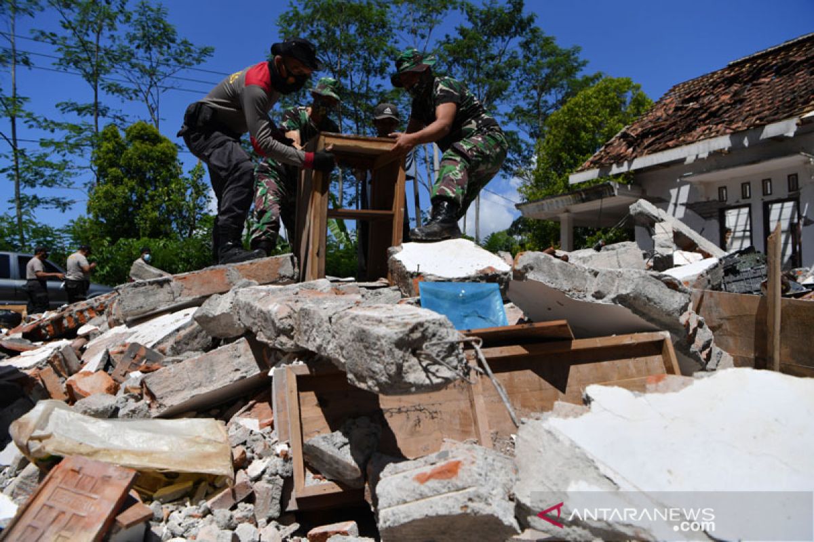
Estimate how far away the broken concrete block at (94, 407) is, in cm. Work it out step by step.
Edges: (73, 405), (116, 409)
True size ≈ 24.9 cm
Apparent size = √((116 - 73)² + (409 - 405)²) = 43 px
Focal length ≈ 510 px
Distance = focal length × true size / apparent size = 510 × 24.9 / 43 = 295.3 cm
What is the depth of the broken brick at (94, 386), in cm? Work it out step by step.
Edges: (66, 392), (117, 383)
True size ≈ 34.5 cm
Apparent size = √((117 - 66)² + (392 - 383)²) = 52 px
Distance = focal length × true size / apparent size = 510 × 34.5 / 52 = 338.4 cm
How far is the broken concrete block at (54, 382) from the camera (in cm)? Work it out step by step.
Edges: (44, 367), (65, 401)
True size ≈ 28.3 cm
Apparent size = √((65 - 44)² + (401 - 367)²) = 40 px
Distance = focal length × true size / apparent size = 510 × 28.3 / 40 = 360.8 cm
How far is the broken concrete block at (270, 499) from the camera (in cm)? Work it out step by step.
Edges: (268, 476), (268, 522)
True size ≈ 22.3 cm
Apparent size = 522 - 476 = 46 px
Distance = focal length × true size / apparent size = 510 × 22.3 / 46 = 247.2 cm
